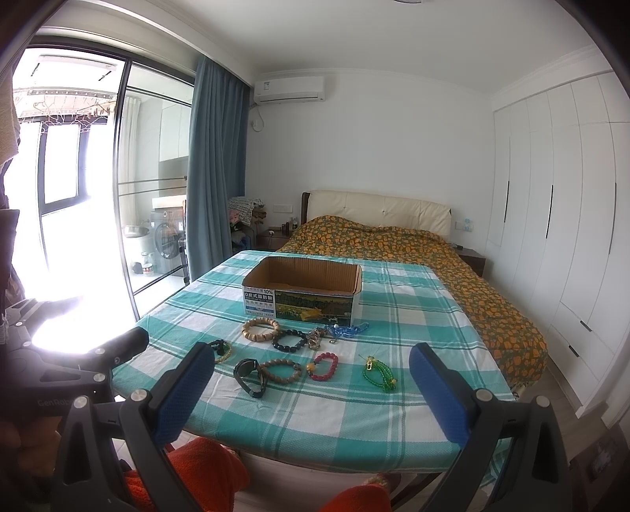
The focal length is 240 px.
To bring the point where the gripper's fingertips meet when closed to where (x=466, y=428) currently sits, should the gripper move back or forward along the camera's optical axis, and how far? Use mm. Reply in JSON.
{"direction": "back", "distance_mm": 69}

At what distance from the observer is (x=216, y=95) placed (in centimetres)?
169.6

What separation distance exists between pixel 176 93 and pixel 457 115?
3.072 meters

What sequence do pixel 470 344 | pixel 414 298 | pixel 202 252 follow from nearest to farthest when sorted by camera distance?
pixel 470 344
pixel 414 298
pixel 202 252

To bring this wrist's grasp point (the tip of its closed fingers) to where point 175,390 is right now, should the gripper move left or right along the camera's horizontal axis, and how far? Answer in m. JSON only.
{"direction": "left", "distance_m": 0.056}

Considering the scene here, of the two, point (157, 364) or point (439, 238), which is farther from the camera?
point (439, 238)

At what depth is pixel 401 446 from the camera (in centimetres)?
25.9

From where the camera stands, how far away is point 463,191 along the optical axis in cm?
233.1

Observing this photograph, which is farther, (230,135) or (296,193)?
(296,193)

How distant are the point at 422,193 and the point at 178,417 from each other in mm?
2897

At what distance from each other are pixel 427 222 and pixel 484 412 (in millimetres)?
2734

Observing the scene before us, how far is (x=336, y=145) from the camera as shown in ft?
8.122

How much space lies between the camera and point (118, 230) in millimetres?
1327

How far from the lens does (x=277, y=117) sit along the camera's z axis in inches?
97.23

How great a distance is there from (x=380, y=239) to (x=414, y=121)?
1.488 meters

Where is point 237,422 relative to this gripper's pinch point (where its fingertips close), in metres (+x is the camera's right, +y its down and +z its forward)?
(-0.110, 0.186, 0.170)

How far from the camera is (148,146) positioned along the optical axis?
2.354 meters

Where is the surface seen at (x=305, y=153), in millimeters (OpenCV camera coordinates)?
(-57, -1378, 2580)

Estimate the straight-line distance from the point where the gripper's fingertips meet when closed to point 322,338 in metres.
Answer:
0.401

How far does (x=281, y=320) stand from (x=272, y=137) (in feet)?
8.801

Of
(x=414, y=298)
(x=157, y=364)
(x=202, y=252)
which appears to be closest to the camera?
(x=157, y=364)

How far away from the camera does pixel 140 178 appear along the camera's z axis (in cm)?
252.4

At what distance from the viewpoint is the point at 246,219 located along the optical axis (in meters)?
2.570

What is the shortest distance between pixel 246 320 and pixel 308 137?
2.560m

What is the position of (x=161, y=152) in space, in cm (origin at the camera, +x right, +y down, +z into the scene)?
(-189.8, -152.7, 236.9)

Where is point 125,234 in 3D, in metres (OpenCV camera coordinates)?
(-2.352, -0.477, 2.397)
